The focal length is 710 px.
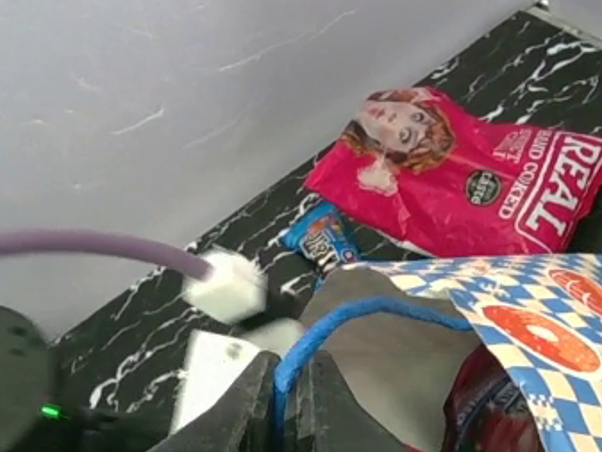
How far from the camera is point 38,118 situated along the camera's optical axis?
710mm

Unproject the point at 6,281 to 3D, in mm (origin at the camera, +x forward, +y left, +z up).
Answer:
(792, 329, -63)

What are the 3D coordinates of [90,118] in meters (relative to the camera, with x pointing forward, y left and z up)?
(0.732, 0.214, 0.108)

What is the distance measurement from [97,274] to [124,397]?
182 millimetres

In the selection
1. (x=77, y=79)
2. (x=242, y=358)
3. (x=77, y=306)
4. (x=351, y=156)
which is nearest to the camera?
(x=242, y=358)

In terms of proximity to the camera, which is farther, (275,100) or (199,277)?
(275,100)

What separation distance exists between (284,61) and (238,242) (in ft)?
0.670

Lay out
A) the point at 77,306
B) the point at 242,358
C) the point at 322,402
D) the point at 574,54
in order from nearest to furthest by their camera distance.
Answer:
the point at 322,402, the point at 242,358, the point at 574,54, the point at 77,306

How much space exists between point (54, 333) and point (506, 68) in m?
0.615

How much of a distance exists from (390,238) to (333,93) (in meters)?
0.262

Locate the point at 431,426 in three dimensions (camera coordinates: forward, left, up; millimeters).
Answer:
(456, -87, -133)

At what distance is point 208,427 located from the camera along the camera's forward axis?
10.0cm

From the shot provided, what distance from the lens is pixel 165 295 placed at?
785 millimetres

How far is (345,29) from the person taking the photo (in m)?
0.797

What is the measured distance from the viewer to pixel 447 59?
849 millimetres

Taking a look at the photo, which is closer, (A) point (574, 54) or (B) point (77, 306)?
(A) point (574, 54)

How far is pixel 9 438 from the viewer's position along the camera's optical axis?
0.201 m

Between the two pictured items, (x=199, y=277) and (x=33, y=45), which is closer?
(x=199, y=277)

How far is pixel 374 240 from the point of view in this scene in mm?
707

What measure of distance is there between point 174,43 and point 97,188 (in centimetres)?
17.7

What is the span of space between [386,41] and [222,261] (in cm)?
65.8

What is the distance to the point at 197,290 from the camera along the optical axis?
22.0 centimetres

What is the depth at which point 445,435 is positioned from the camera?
18.09 inches
